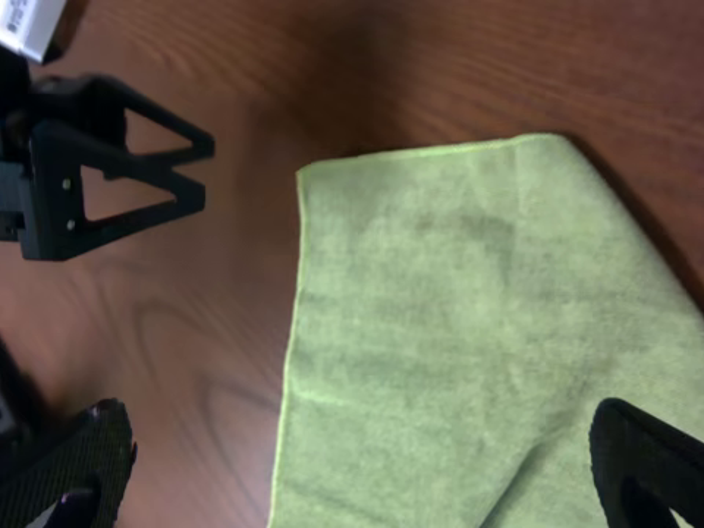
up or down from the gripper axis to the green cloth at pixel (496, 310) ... down
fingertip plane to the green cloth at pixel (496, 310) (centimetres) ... 17
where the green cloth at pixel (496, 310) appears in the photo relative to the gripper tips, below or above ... above
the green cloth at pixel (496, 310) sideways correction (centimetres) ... 8 to the right
